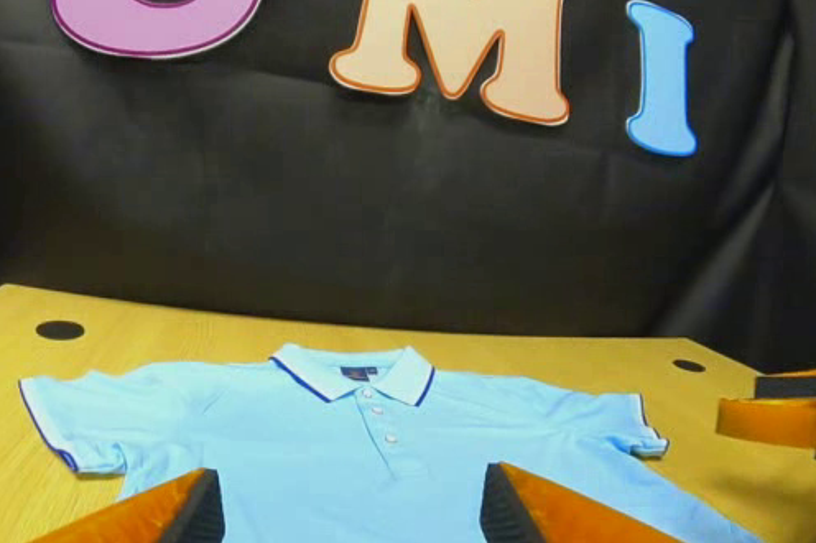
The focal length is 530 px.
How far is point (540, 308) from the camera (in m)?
0.724
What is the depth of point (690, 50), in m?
0.657
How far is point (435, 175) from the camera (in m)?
0.642
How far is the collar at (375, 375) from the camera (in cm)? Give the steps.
Real size ~ 13.9 cm
Edge pixels: (286, 373), (432, 377)
Size in the image = sqrt((432 - 286)**2 + (377 - 373)**2) = 146 px
Distance = focal length * real size / size in the image = 530 * 13.9 / 146 = 50.5 cm
